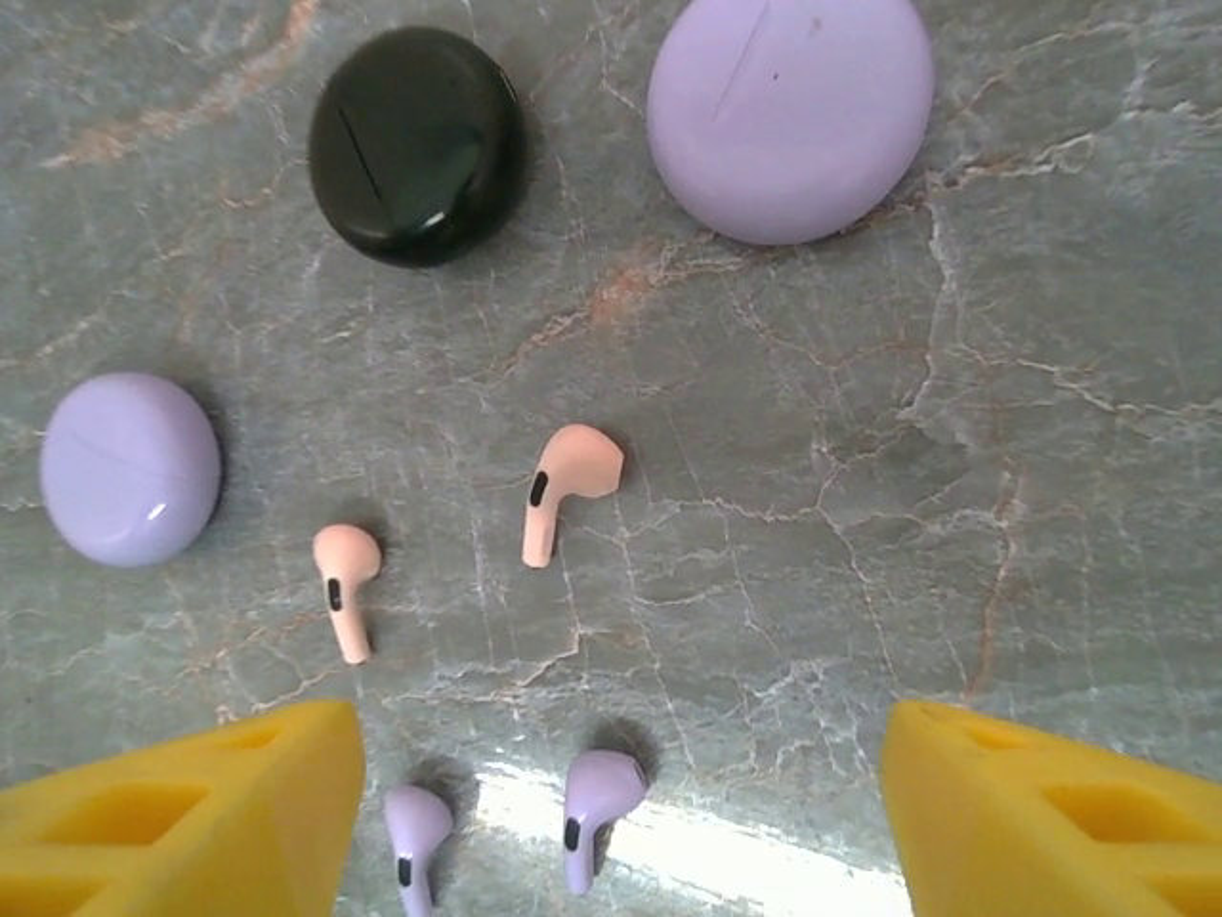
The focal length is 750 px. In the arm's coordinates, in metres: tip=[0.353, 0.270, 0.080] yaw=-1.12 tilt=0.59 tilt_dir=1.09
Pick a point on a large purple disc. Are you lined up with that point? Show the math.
Large purple disc: pixel (791, 111)
Going straight down, the gripper lands at: (732, 631)
Gap right in the image ≈ 0.016 m
Gap up in the image ≈ 0.092 m
Image right, in the arm's axes = (cos(yaw), sin(yaw)) = (cos(-1.12), sin(-1.12)) = (0.436, -0.900)
Image up, in the arm's axes = (-sin(yaw), cos(yaw)) = (0.900, 0.436)
Move = gap right × image right + gap up × image up = 0.016 × (0.436, -0.900) + 0.092 × (0.900, 0.436) = (0.090, 0.026) m
Goal = tip + move = (0.353, 0.270) + (0.090, 0.026) = (0.443, 0.296) m
Length of the move = √(0.090² + 0.026²) = 0.094 m
Lined up (within 0.02 m)? 0.094 ≥ 0.02, so no
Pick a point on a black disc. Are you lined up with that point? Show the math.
Black disc: pixel (417, 144)
Going straight down, the gripper lands at: (732, 631)
Gap right in the image ≈ -0.058 m
Gap up in the image ≈ 0.098 m
Image right, in the arm's axes = (cos(yaw), sin(yaw)) = (cos(-1.12), sin(-1.12)) = (0.436, -0.900)
Image up, in the arm's axes = (-sin(yaw), cos(yaw)) = (0.900, 0.436)
Move = gap right × image right + gap up × image up = -0.058 × (0.436, -0.900) + 0.098 × (0.900, 0.436) = (0.063, 0.095) m
Goal = tip + move = (0.353, 0.270) + (0.063, 0.095) = (0.416, 0.365) m
Length of the move = √(0.063² + 0.095²) = 0.114 m
Lined up (within 0.02 m)? 0.114 ≥ 0.02, so no
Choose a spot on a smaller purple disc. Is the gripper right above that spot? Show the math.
Smaller purple disc: pixel (130, 469)
Going straight down, the gripper lands at: (732, 631)
Gap right in the image ≈ -0.141 m
Gap up in the image ≈ 0.033 m
Image right, in the arm's axes = (cos(yaw), sin(yaw)) = (cos(-1.12), sin(-1.12)) = (0.436, -0.900)
Image up, in the arm's axes = (-sin(yaw), cos(yaw)) = (0.900, 0.436)
Move = gap right × image right + gap up × image up = -0.141 × (0.436, -0.900) + 0.033 × (0.900, 0.436) = (-0.032, 0.141) m
Goal = tip + move = (0.353, 0.270) + (-0.032, 0.141) = (0.321, 0.411) m
Length of the move = √((-0.032)² + 0.141²) = 0.145 m
Lined up (within 0.02 m)? 0.145 ≥ 0.02, so no
